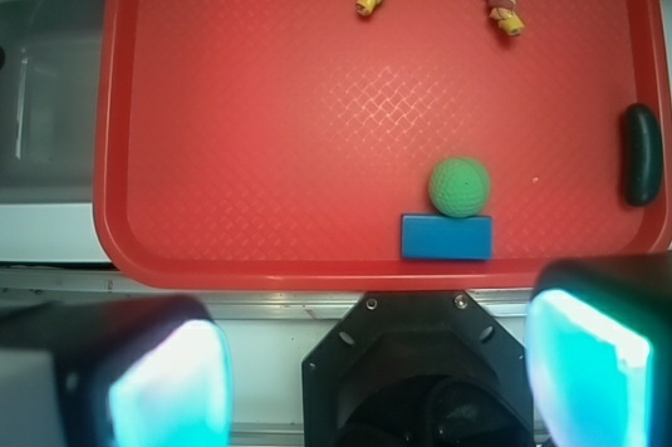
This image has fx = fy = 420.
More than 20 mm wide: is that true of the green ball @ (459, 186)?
yes
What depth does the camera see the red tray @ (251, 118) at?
300 mm
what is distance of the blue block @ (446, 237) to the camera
284 mm
